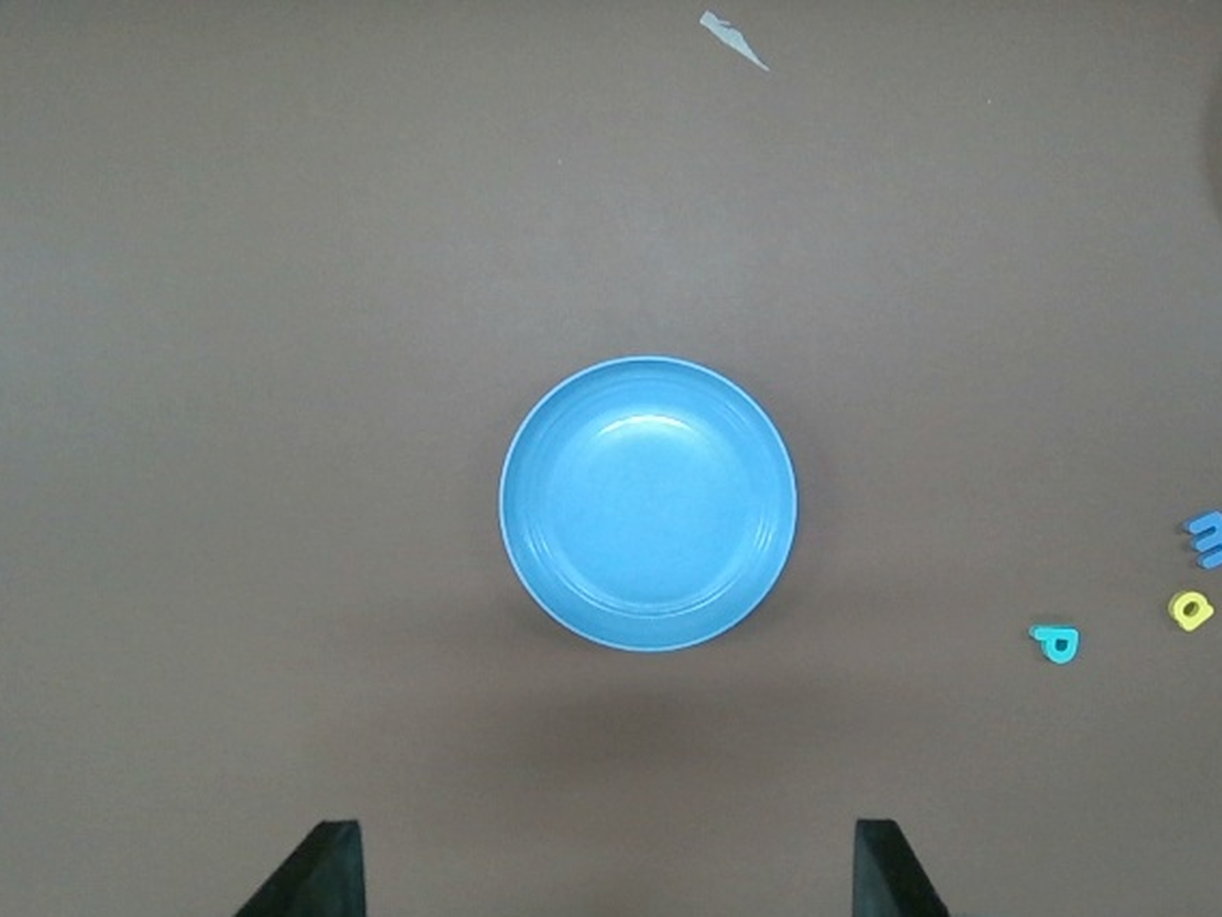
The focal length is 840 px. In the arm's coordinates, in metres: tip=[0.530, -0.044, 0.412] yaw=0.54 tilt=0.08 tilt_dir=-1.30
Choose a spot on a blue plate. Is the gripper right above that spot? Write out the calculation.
Blue plate: pixel (649, 482)
Spot straight below the gripper: (661, 516)
Offset right in the image: about -0.007 m
Offset up in the image: about 0.024 m
Image right, in the arm's axes = (cos(yaw), sin(yaw)) = (cos(0.54), sin(0.54)) = (0.858, 0.514)
Image up, in the arm's axes = (-sin(yaw), cos(yaw)) = (-0.514, 0.858)
Move = offset right * image right + offset up * image up = -0.007 * (0.858, 0.514) + 0.024 * (-0.514, 0.858) = (-0.018, 0.017) m
Goal = tip + move = (0.530, -0.044) + (-0.018, 0.017) = (0.512, -0.027) m
Distance to move = sqrt((-0.018)^2 + 0.017^2) = 0.025 m
Lined up (within 0.02 m)? 0.025 >= 0.02, so no
